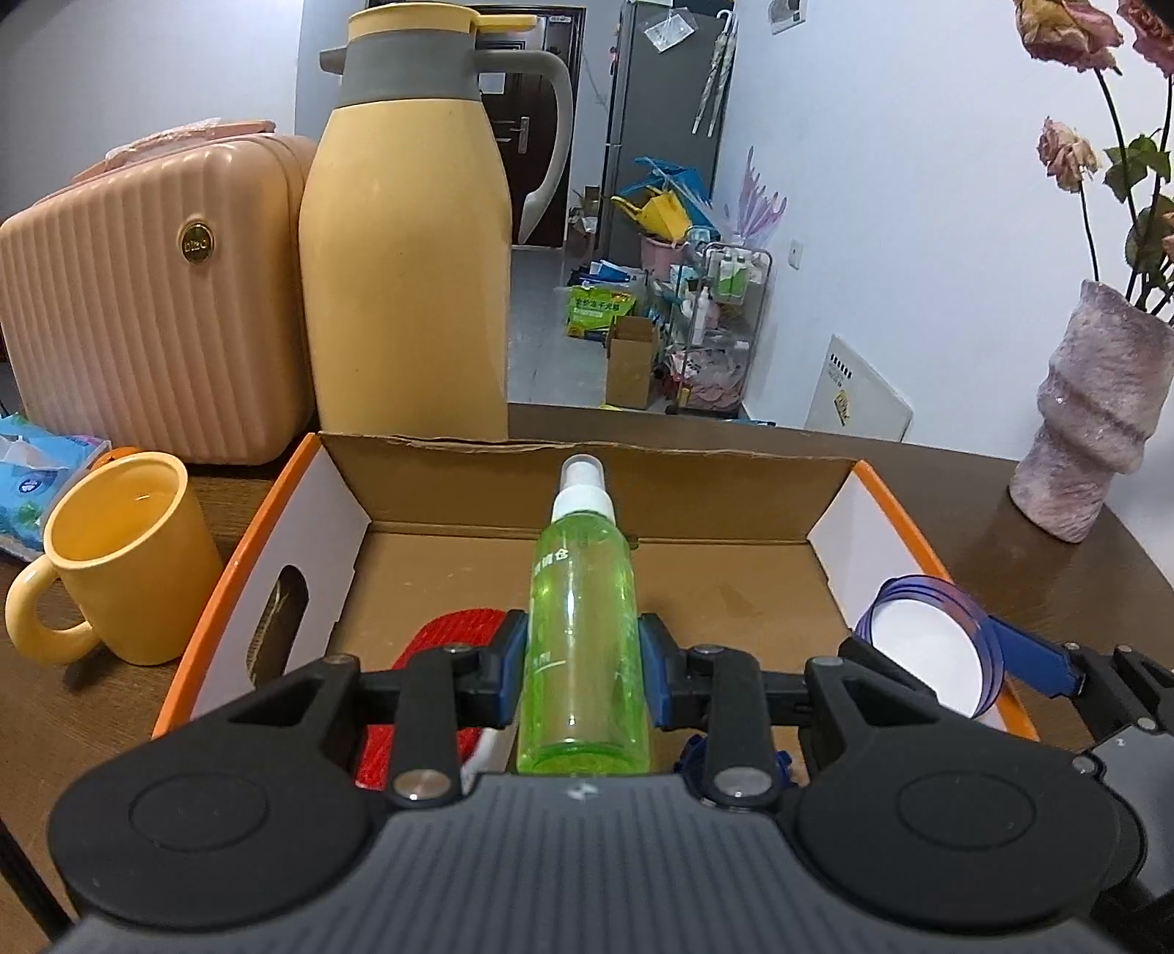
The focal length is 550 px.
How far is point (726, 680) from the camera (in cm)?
9.0
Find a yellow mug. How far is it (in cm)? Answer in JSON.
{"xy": [132, 551], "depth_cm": 18.7}
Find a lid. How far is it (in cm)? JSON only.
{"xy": [580, 492], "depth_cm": 18.7}
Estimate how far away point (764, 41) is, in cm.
162.0
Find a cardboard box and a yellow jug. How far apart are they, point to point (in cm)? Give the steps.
Cardboard box: pixel (633, 336), depth ≈ 202.0 cm
Yellow jug: pixel (405, 203), depth ≈ 26.0 cm
Offset across the image ≈ 51.0 cm
Depth offset = 202.0 − 26.0 = 176.0 cm
Total distance = √(offset across the image² + depth offset²) = √(51.0² + 176.0²) = 183.2 cm
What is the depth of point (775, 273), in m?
1.721
